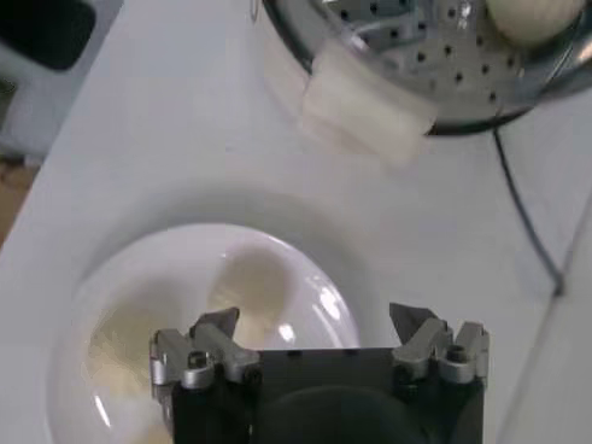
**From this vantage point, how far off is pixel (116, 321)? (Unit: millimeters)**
Approx. 399 mm

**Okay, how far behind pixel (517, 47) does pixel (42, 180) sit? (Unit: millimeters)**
Approx. 83 mm

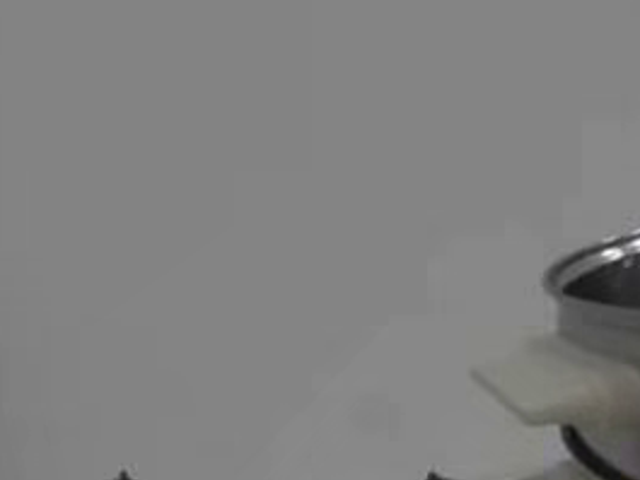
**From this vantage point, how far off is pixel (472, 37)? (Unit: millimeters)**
Approx. 651 mm

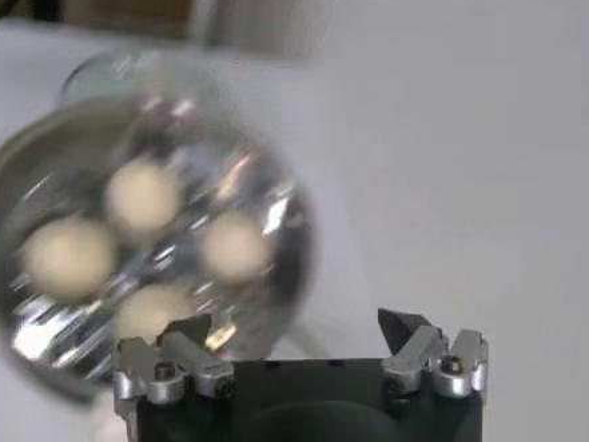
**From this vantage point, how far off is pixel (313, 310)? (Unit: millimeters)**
Approx. 643 mm

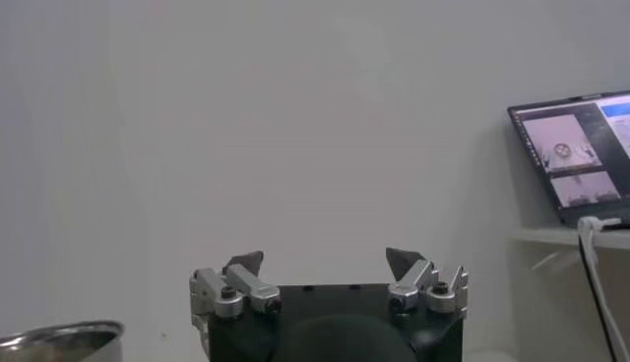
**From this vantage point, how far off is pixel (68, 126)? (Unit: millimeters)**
Approx. 659 mm

